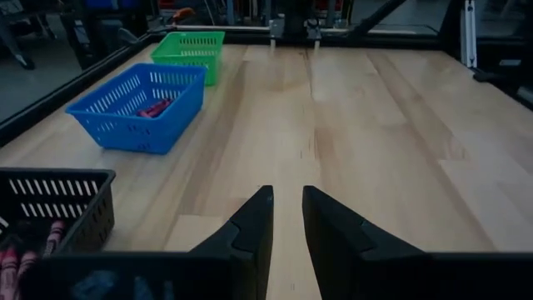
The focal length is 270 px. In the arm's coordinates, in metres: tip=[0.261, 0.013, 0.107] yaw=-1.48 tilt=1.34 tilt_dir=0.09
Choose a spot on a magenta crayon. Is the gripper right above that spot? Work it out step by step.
Magenta crayon: at (58, 225)
Where the gripper would land: below the image
Offset right in the image ~ -0.190 m
Offset up in the image ~ 0.077 m
Image right, in the arm's axes = (cos(yaw), sin(yaw)) = (cos(-1.48), sin(-1.48)) = (0.091, -0.996)
Image up, in the arm's axes = (-sin(yaw), cos(yaw)) = (0.996, 0.091)
Move = offset right * image right + offset up * image up = -0.190 * (0.091, -0.996) + 0.077 * (0.996, 0.091) = (0.059, 0.196) m
New position = tip + move = (0.261, 0.013) + (0.059, 0.196) = (0.320, 0.209) m
Length of the move = sqrt(0.059**2 + 0.196**2) = 0.205 m
Lined up (within 0.02 m)? 0.205 >= 0.02, so no
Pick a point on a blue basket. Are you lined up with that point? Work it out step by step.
Blue basket: at (148, 82)
Where the gripper would land: below the image
Offset right in the image ~ -0.193 m
Offset up in the image ~ 0.321 m
Image right, in the arm's axes = (cos(yaw), sin(yaw)) = (cos(-1.48), sin(-1.48)) = (0.091, -0.996)
Image up, in the arm's axes = (-sin(yaw), cos(yaw)) = (0.996, 0.091)
Move = offset right * image right + offset up * image up = -0.193 * (0.091, -0.996) + 0.321 * (0.996, 0.091) = (0.302, 0.221) m
New position = tip + move = (0.261, 0.013) + (0.302, 0.221) = (0.563, 0.234) m
Length of the move = sqrt(0.302**2 + 0.221**2) = 0.374 m
Lined up (within 0.02 m)? 0.374 >= 0.02, so no
